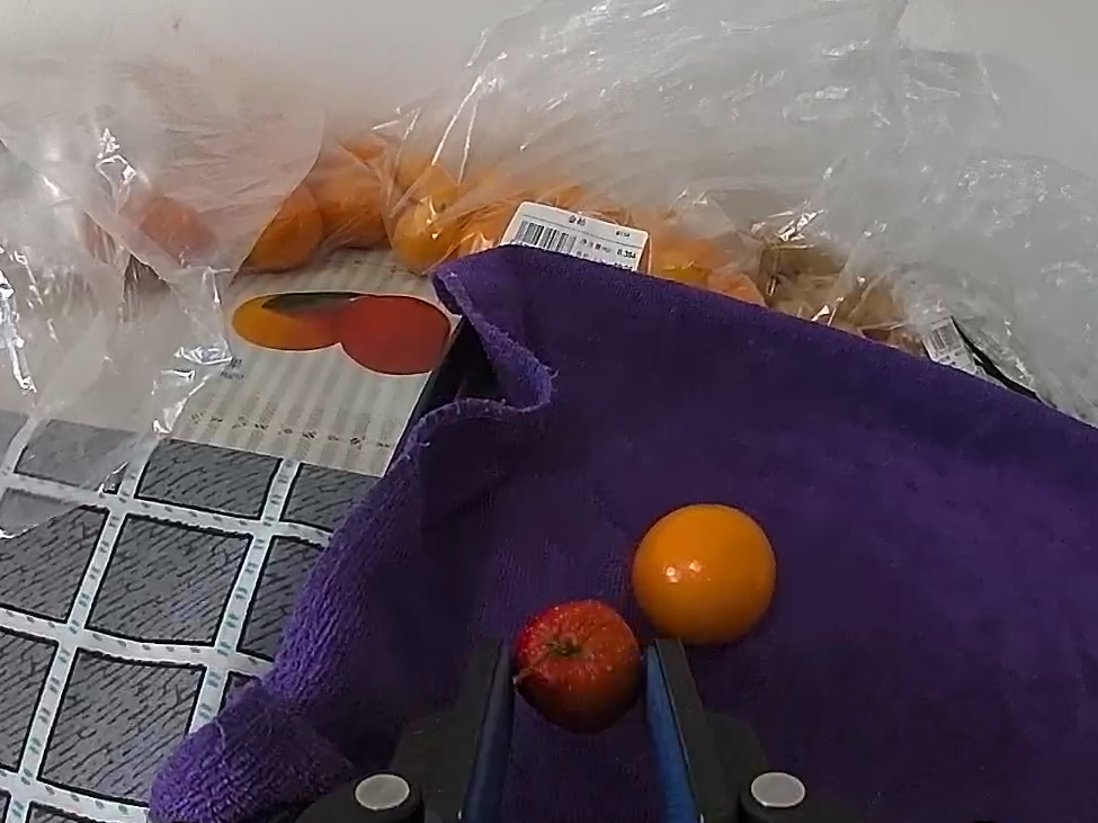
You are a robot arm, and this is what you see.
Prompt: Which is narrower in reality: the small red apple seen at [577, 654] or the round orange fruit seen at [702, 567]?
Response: the small red apple

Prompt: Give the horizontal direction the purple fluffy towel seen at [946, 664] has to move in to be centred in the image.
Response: left

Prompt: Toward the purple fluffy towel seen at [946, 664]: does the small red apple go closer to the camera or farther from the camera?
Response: farther

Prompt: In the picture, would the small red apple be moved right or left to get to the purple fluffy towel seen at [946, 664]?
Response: right

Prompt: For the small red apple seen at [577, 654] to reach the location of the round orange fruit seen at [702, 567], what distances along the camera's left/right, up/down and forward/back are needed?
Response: 2.8 centimeters to the right, then 0.9 centimeters up, then 4.0 centimeters forward

